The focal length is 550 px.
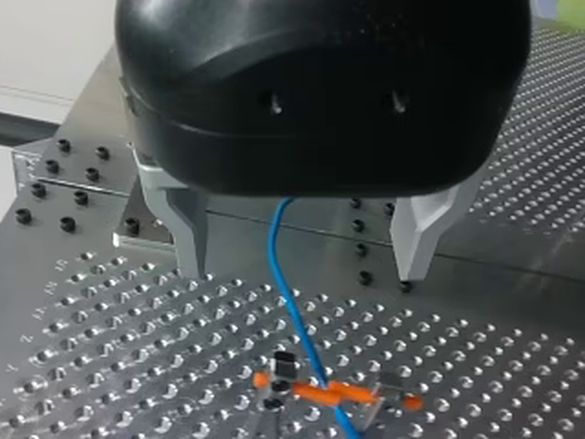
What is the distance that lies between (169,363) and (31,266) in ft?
0.368

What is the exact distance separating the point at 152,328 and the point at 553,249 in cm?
34.7

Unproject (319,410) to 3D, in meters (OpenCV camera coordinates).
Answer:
(0.015, 0.108, 0.312)

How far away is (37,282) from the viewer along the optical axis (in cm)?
33.4

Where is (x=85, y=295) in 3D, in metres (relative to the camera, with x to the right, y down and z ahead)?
(-0.129, 0.047, 0.338)

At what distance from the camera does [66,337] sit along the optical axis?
31.0cm

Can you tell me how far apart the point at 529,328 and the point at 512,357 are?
0.119 ft

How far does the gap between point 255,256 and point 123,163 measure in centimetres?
14.0

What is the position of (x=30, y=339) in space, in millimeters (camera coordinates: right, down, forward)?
(-147, 67, 304)

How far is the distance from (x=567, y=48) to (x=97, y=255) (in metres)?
0.871

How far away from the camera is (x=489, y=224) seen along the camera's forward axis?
1.635 ft

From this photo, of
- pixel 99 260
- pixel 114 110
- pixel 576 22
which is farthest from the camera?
pixel 576 22

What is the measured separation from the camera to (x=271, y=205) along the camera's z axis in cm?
44.7

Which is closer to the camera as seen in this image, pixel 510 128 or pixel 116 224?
pixel 116 224

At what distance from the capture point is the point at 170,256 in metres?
0.377

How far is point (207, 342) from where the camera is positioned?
0.330 metres

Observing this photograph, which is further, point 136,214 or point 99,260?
point 136,214

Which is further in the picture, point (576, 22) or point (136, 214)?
point (576, 22)

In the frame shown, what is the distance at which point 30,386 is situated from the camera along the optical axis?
282 mm

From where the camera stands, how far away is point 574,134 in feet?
2.245

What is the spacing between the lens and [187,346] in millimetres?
324

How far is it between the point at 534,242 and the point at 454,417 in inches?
8.65

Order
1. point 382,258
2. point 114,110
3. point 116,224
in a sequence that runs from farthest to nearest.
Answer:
point 114,110
point 382,258
point 116,224
